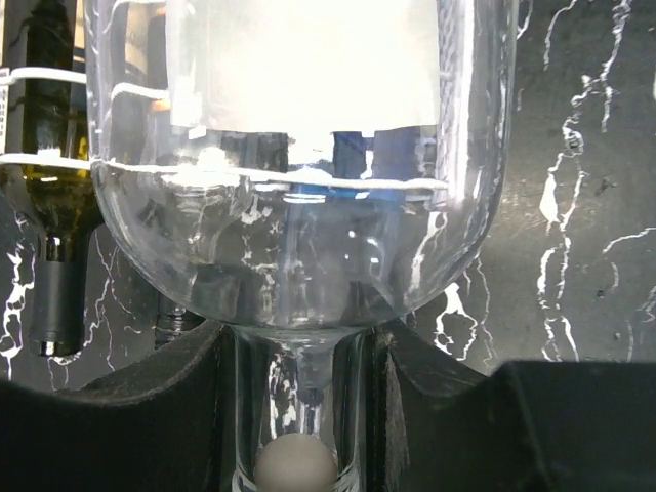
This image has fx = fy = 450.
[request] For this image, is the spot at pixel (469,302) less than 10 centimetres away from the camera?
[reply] no
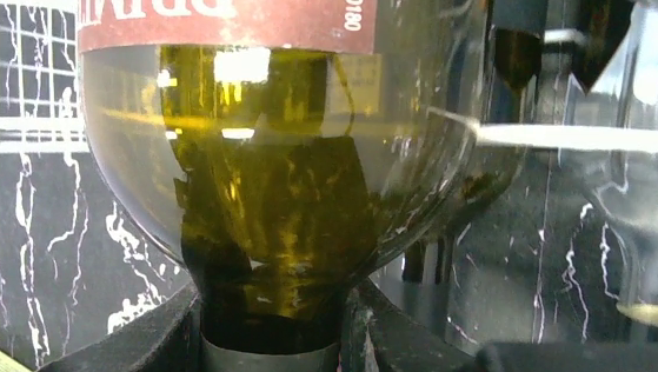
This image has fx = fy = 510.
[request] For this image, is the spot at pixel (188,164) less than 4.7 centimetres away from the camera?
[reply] no
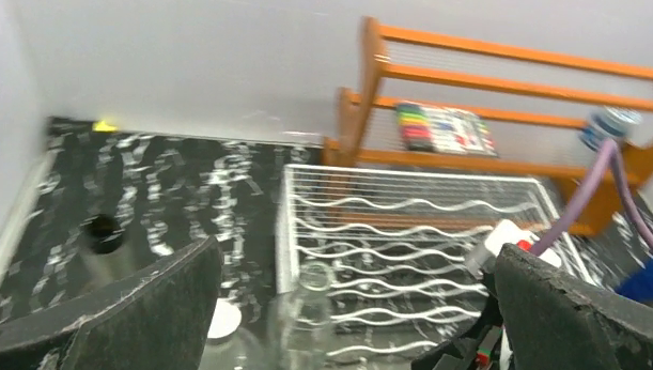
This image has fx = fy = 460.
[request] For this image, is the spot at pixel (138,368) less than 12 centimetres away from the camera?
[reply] yes
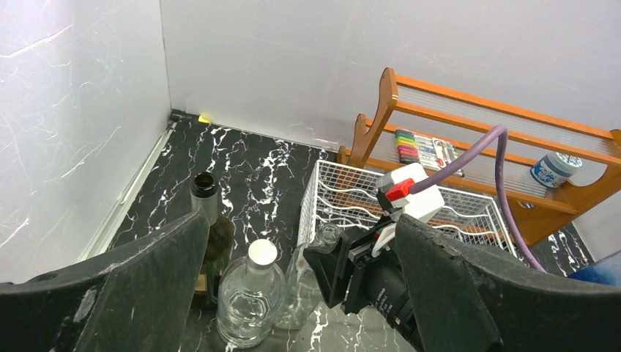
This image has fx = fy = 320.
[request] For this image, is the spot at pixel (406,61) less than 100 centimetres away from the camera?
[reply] yes
